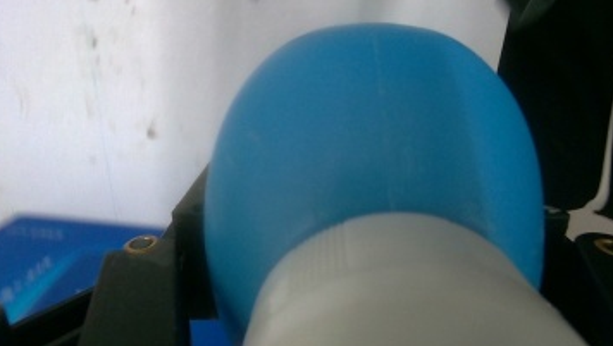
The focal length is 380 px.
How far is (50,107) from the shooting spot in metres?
0.29

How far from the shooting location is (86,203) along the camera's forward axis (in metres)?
0.33

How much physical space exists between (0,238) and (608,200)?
56.3 cm

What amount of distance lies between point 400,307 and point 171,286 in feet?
0.15

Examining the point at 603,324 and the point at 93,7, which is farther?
the point at 93,7

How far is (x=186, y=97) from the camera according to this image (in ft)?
0.93

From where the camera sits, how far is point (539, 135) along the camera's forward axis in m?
0.36

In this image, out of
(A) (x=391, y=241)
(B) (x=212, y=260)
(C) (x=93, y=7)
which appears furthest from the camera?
(C) (x=93, y=7)

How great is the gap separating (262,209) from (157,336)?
0.100ft

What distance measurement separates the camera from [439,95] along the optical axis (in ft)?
0.26

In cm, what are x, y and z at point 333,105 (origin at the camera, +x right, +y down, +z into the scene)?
(0.6, -1.4, 8.0)

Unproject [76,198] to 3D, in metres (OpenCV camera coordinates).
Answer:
(-0.198, 0.022, 0.325)

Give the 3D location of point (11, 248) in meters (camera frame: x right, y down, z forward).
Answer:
(-0.224, 0.057, 0.287)

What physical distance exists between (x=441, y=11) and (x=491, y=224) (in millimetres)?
222

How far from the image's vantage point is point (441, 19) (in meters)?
0.25

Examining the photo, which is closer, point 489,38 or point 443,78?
point 443,78

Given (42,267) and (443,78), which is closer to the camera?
(443,78)

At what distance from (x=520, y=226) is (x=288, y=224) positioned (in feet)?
0.16

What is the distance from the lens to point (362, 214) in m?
0.07

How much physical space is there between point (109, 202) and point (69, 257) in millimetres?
57

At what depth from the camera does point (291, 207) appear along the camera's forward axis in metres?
0.08

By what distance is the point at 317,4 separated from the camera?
0.25 meters

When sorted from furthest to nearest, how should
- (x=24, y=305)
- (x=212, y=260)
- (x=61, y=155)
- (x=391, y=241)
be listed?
(x=61, y=155), (x=24, y=305), (x=212, y=260), (x=391, y=241)
